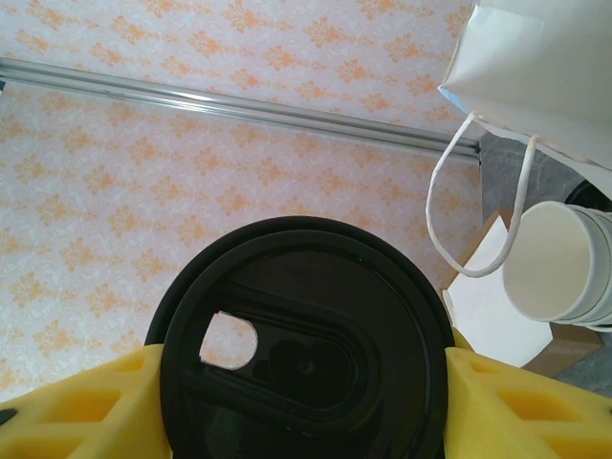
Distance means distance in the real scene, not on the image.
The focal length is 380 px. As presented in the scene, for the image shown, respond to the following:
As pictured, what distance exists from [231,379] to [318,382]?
21mm

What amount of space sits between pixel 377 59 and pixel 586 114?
388 mm

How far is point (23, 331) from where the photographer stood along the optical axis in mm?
618

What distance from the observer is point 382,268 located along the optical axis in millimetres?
97

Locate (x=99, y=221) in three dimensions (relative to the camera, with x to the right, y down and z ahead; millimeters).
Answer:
(-382, -9, 676)

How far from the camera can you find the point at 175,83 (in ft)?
2.39

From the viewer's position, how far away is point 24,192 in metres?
0.67

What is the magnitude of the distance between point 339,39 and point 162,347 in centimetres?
57.1

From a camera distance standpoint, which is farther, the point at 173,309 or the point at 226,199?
the point at 226,199

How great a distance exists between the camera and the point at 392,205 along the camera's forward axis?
75.2 centimetres

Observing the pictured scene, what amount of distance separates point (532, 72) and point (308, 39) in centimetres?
39.8

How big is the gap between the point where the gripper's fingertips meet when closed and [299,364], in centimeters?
0.3

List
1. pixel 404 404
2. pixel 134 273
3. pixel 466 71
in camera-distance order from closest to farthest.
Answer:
1. pixel 404 404
2. pixel 466 71
3. pixel 134 273

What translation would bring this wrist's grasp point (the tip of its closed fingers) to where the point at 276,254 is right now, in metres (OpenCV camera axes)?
(-0.009, -0.028, 0.002)

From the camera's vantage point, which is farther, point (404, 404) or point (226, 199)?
point (226, 199)

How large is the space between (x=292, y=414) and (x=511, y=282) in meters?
0.28

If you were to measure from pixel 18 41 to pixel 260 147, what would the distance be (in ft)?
1.54

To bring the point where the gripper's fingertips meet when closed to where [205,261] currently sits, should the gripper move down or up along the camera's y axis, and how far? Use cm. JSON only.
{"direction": "up", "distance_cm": 2.6}

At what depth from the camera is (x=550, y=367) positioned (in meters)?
0.44

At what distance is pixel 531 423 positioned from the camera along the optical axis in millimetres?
60

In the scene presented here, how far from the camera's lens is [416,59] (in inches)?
22.87

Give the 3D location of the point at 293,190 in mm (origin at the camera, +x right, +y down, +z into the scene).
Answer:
(-33, -70, 733)

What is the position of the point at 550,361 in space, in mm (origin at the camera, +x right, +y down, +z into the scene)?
(282, 159, 433)

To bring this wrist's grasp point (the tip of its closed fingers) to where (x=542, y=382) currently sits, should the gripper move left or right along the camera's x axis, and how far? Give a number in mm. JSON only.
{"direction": "right", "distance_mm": 45}

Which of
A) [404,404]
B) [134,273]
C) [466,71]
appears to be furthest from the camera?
[134,273]

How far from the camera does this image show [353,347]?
93 mm

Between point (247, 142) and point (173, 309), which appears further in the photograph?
point (247, 142)
